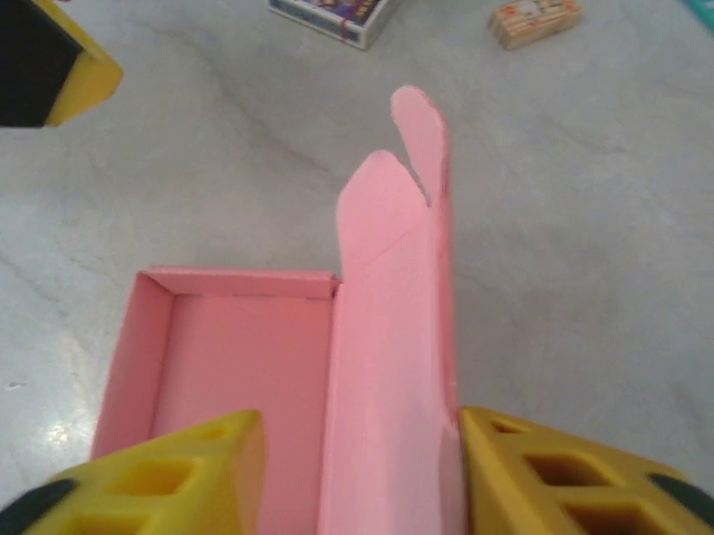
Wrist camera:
Query: How far left or right, up or down, and forward or back must the fingertips move to reach the box at pixel (355, 22)?
(A) left: 0 mm; up: 93 mm; forward: 291 mm
(B) left: 0 mm; down: 93 mm; forward: 291 mm
Result: (A) left: 0 mm; up: 93 mm; forward: 291 mm
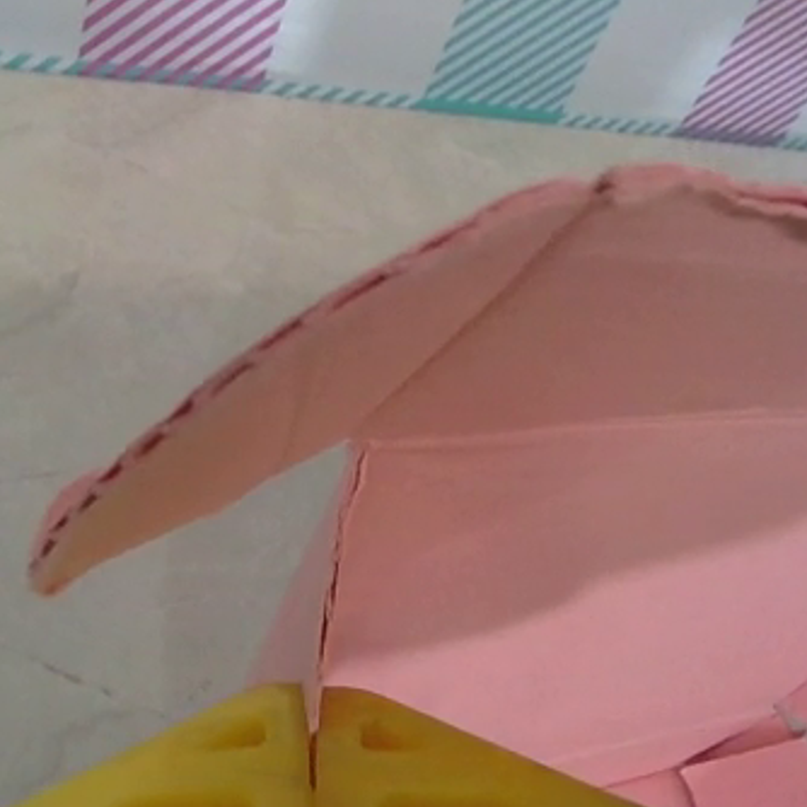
Query: How far left or right, up or down, and forward or back must the fingertips move to reach the paper box at pixel (718, 469)?
(A) left: 50 mm; up: 12 mm; forward: 32 mm
(B) right: 50 mm; up: 12 mm; forward: 32 mm
Result: (B) right: 50 mm; up: 12 mm; forward: 32 mm
